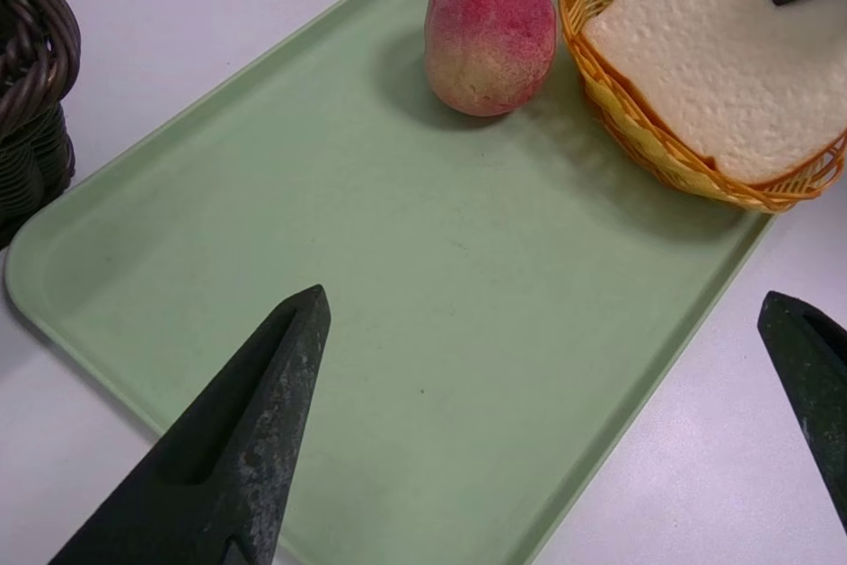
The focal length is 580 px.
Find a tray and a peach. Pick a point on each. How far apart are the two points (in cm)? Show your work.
Tray: at (521, 270), depth ≈ 30.6 cm
Peach: at (489, 37), depth ≈ 27.5 cm
Offset across the image ≈ 11.0 cm
Depth offset = 30.6 - 27.5 = 3.1 cm
Distance = √(offset across the image² + depth offset²) = √(11.0² + 3.1²) = 11.4 cm
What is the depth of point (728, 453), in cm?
29.9
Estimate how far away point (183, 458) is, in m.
0.077
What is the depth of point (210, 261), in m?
0.277
